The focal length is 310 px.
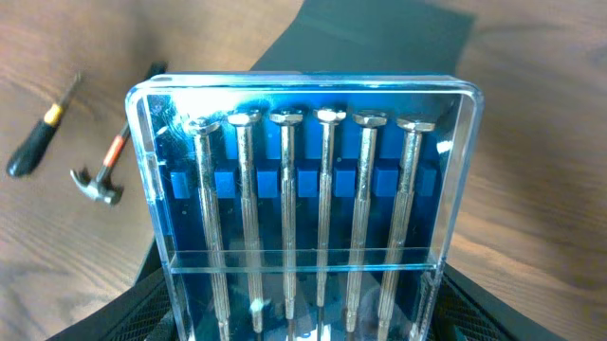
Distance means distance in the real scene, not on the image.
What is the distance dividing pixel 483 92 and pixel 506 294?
0.706ft

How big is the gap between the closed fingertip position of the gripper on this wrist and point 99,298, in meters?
0.364

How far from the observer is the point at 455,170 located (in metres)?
0.067

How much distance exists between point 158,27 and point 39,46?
0.564 feet

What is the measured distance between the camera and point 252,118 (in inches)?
2.50

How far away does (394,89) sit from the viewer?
62mm

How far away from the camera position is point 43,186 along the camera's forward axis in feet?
1.251

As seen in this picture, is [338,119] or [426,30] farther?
[426,30]

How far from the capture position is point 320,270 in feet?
0.246

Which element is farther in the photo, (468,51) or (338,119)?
(468,51)

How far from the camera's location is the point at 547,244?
0.310 m

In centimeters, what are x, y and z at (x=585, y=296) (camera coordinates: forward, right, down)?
(29.9, 27.9, 12.5)

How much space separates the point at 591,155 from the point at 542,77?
0.318 feet

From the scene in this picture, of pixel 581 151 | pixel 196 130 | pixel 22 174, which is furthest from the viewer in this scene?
pixel 22 174

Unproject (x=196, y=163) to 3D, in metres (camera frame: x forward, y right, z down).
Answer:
(0.067, -0.022, -0.001)

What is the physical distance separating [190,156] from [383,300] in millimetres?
59

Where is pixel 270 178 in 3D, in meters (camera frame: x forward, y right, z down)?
(0.067, -0.006, 0.002)

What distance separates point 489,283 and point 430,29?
0.948ft

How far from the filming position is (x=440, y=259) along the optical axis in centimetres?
7.4

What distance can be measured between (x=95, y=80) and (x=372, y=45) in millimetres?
356

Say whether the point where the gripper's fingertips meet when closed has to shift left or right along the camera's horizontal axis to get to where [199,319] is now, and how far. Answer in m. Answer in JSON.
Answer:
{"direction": "left", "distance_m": 0.026}

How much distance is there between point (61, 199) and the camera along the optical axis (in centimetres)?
37.6

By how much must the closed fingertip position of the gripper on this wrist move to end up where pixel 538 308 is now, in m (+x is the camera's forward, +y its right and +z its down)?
(0.207, 0.235, 0.103)

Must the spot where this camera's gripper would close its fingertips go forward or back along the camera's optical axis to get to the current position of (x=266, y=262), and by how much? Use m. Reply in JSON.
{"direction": "back", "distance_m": 0.020}

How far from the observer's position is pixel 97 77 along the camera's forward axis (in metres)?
0.398

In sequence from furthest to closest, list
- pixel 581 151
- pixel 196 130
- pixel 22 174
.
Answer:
pixel 22 174, pixel 581 151, pixel 196 130
